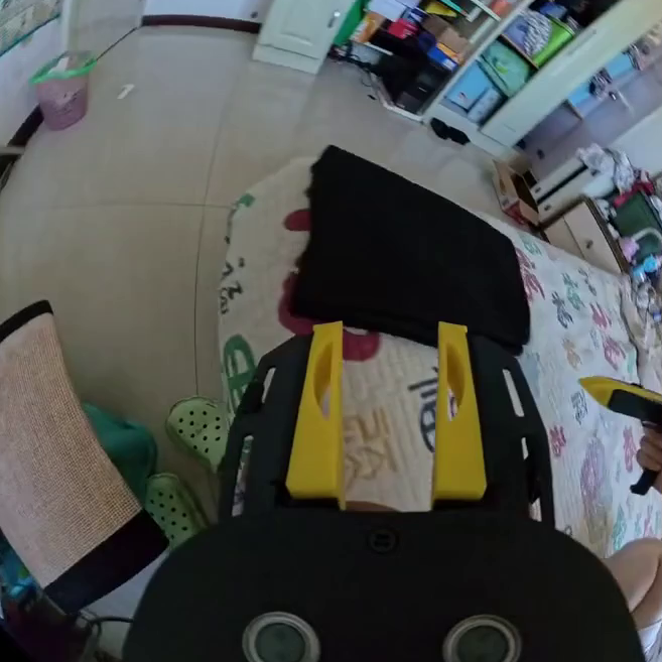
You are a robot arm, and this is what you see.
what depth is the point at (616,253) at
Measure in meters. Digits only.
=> 1.111
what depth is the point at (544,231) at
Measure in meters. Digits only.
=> 1.572
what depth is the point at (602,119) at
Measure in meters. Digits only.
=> 1.247
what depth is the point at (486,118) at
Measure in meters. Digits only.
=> 1.691
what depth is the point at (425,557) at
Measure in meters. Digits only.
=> 0.042
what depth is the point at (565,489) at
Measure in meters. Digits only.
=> 0.258
